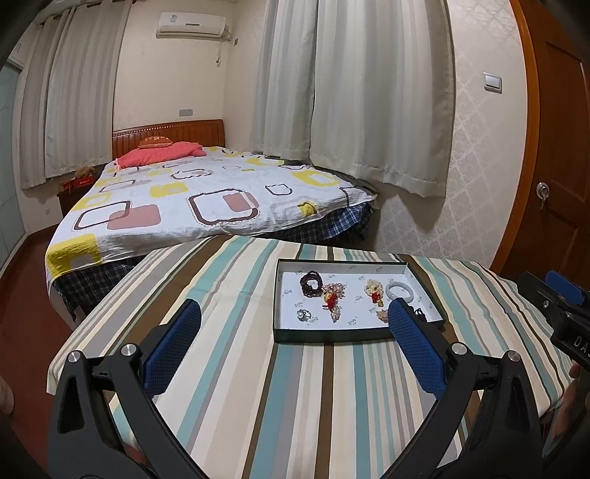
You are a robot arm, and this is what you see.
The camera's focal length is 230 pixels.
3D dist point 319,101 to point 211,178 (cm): 76.1
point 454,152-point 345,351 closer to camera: point 345,351
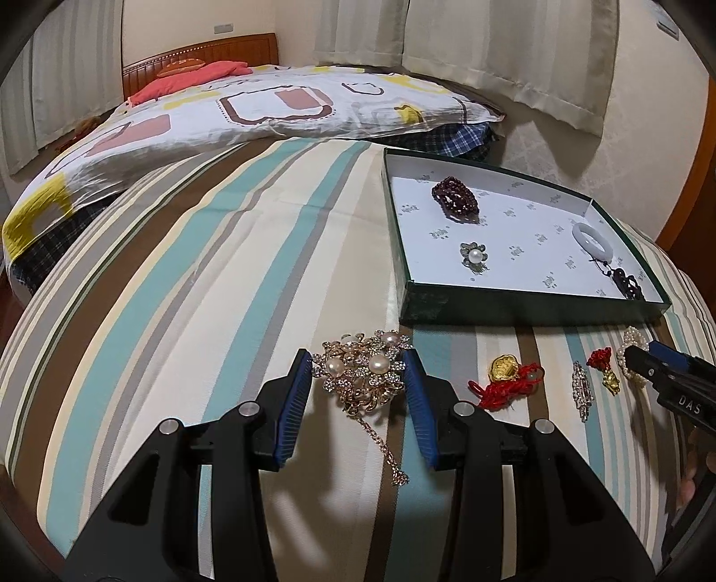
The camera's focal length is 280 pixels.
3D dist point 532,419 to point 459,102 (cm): 90.9
